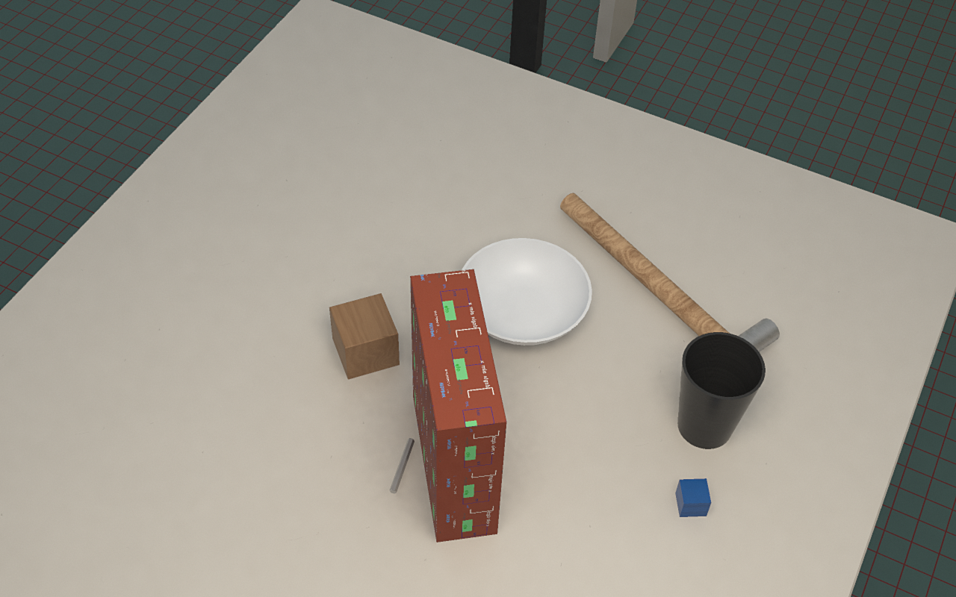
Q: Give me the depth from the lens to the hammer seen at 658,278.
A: Roughly 1.38 m.
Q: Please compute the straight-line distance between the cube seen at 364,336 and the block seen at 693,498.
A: My estimate is 0.37 m.
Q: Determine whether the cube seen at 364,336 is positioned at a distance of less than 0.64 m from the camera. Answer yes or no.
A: No
